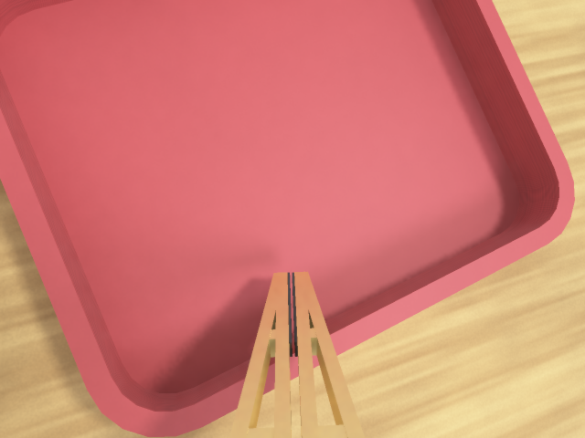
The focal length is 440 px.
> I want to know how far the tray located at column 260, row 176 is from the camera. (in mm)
157
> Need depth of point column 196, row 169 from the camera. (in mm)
153
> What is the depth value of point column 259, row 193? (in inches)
6.2
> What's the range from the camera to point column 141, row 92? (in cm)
15.2
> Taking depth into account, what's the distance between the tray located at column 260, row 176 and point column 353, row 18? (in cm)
7.6
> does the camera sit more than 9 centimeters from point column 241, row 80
yep
